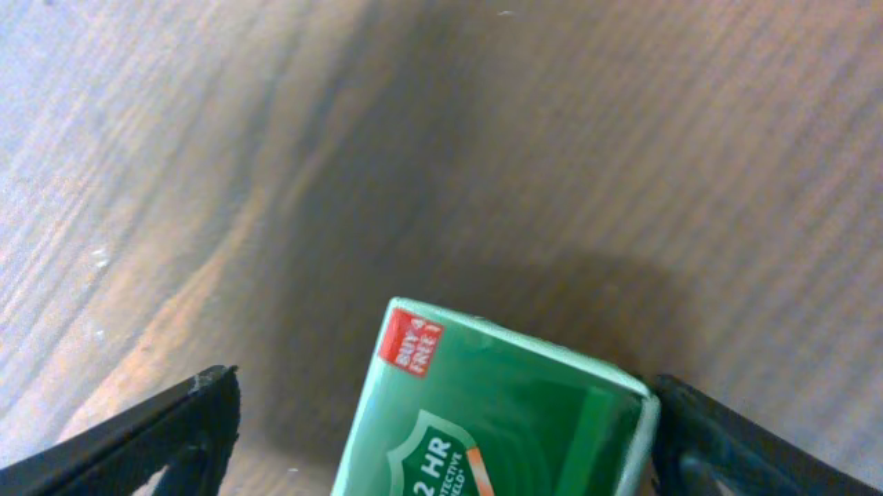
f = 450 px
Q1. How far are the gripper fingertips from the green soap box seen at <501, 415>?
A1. The green soap box seen at <501, 415> lies roughly 20 millimetres from the fingertips.

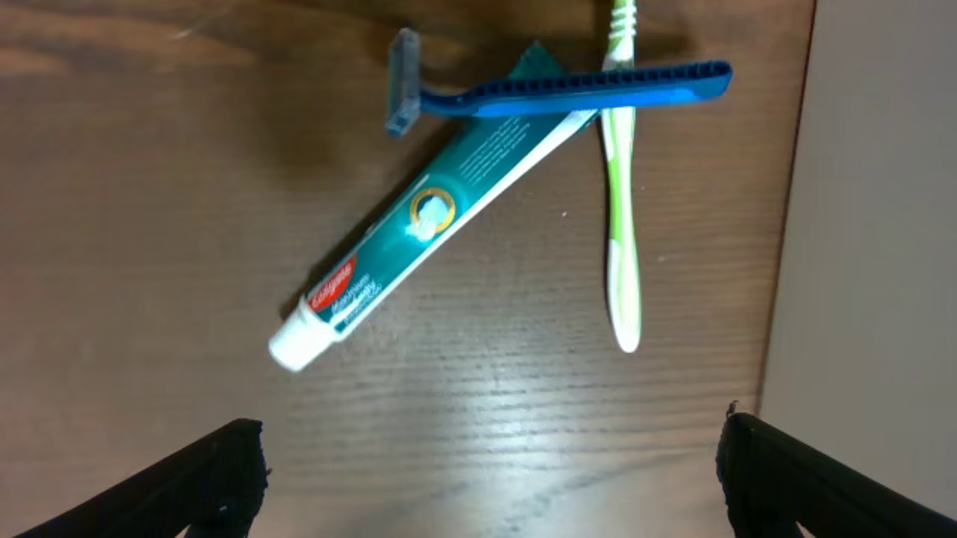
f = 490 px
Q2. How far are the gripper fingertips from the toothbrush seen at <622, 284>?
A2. The toothbrush seen at <622, 284> lies roughly 123 millimetres from the fingertips.

